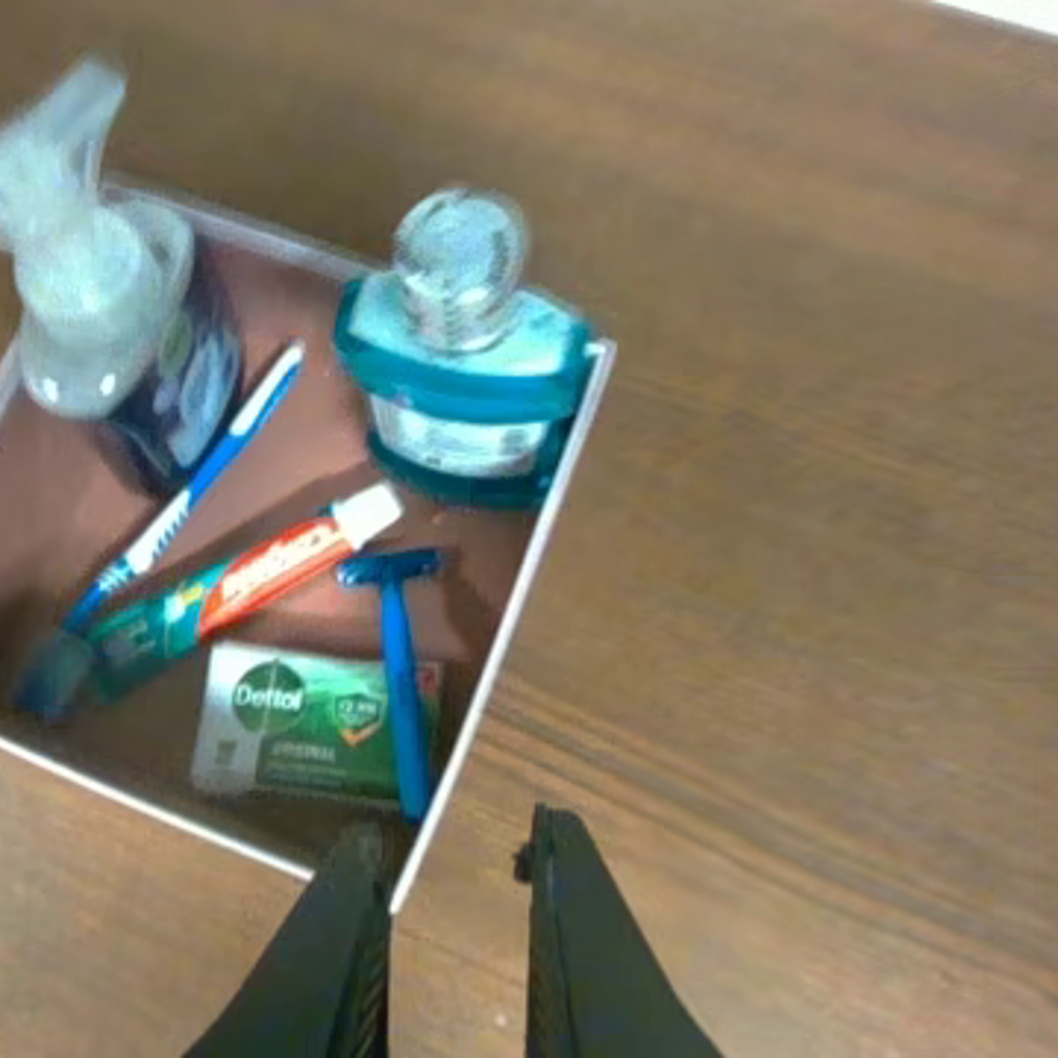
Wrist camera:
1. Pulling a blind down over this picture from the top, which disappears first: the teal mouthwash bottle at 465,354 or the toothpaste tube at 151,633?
The teal mouthwash bottle.
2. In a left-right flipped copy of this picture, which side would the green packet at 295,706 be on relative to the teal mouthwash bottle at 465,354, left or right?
Right.
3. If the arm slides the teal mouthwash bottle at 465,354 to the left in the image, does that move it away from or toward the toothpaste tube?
Toward.
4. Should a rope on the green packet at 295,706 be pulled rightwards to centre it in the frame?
Yes.
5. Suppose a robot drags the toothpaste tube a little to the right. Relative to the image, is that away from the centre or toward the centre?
Toward the centre.
